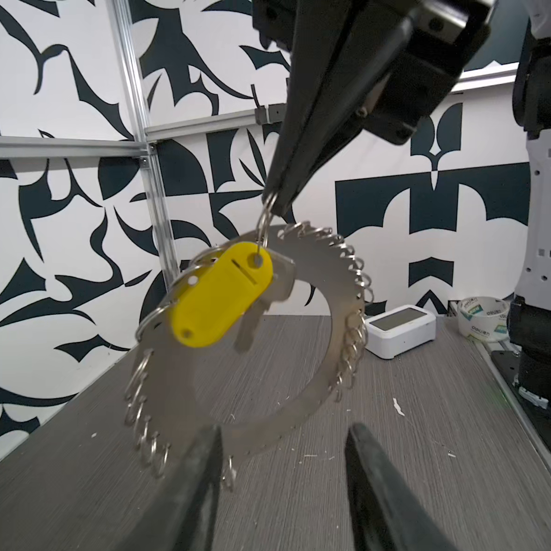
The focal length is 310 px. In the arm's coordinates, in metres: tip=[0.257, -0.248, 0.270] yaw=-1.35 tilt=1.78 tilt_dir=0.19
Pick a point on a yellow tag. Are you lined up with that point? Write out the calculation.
Yellow tag: at (212, 304)
Spot straight below the gripper: below the picture
Offset right in the picture ≈ -0.024 m
Offset up in the picture ≈ 0.041 m
Picture right, in the arm's axes = (cos(yaw), sin(yaw)) = (cos(-1.35), sin(-1.35)) = (0.219, -0.976)
Picture up, in the arm's axes = (-sin(yaw), cos(yaw)) = (0.976, 0.219)
Move = offset right × picture right + offset up × picture up = -0.024 × (0.219, -0.976) + 0.041 × (0.976, 0.219) = (0.035, 0.032) m
Target = tip + move = (0.257, -0.248) + (0.035, 0.032) = (0.292, -0.216) m
Length of the move = √(0.035² + 0.032²) = 0.047 m
Lined up (within 0.02 m)? 0.047 ≥ 0.02, so no
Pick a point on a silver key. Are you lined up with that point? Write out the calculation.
Silver key: at (280, 288)
Spot straight below the gripper: below the picture
Offset right in the picture ≈ 0.005 m
Offset up in the picture ≈ 0.054 m
Picture right, in the arm's axes = (cos(yaw), sin(yaw)) = (cos(-1.35), sin(-1.35)) = (0.219, -0.976)
Picture up, in the arm's axes = (-sin(yaw), cos(yaw)) = (0.976, 0.219)
Move = offset right × picture right + offset up × picture up = 0.005 × (0.219, -0.976) + 0.054 × (0.976, 0.219) = (0.054, 0.007) m
Target = tip + move = (0.257, -0.248) + (0.054, 0.007) = (0.311, -0.241) m
Length of the move = √(0.054² + 0.007²) = 0.054 m
Lined up (within 0.02 m)? 0.054 ≥ 0.02, so no
